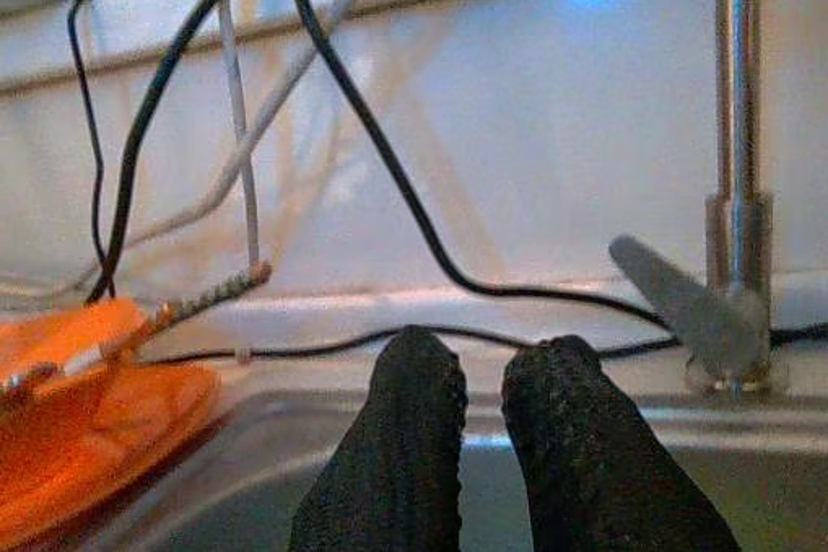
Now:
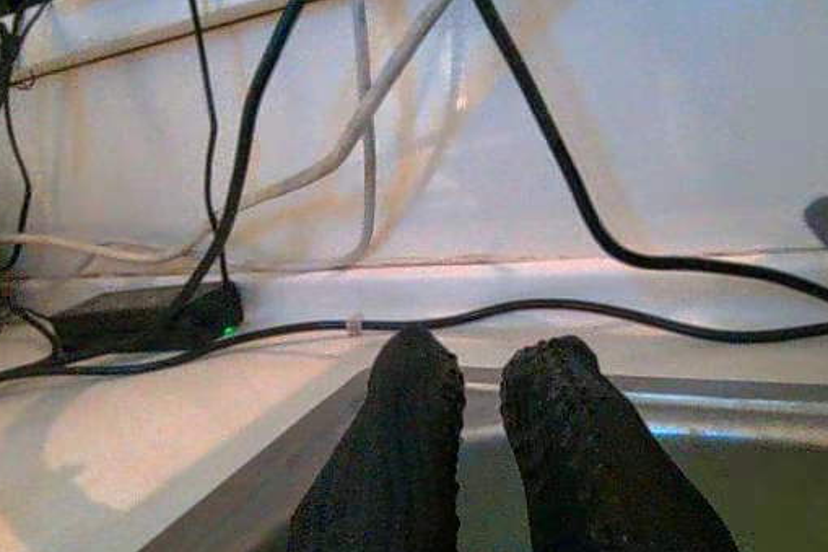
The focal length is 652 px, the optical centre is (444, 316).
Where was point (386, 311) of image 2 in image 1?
[276, 340]
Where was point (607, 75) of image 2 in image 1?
[462, 124]
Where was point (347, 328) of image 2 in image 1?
[236, 356]
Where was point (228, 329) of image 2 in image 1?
hidden
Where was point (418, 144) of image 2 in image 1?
[298, 183]
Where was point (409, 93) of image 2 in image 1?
[287, 137]
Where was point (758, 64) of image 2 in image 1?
[586, 117]
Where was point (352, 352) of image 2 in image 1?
[245, 379]
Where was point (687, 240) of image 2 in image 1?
[539, 269]
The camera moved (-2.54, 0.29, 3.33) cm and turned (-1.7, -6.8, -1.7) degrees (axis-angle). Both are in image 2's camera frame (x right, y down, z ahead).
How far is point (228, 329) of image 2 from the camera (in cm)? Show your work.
Same point in image 1: hidden, so can't triangulate
Depth ≈ 45.4 cm
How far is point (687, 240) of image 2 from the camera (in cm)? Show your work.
Same point in image 1: (539, 269)
Lens distortion: small
Without the rotation = (539, 269) rotated by (1.7, 6.8, 1.7) degrees = (622, 252)
Disparity in x = 622 - 687 = -65 px
Pixels from centre = 622 - 444 = 178 px
Depth = (focal length * move right - pixels from centre * move ahead) / disparity = (652 * (-2.54) - 178 * 3.33) / (-65) = (-1656.08 - 592.74) / (-65) = -2248.82 / (-65) = 34.6 cm
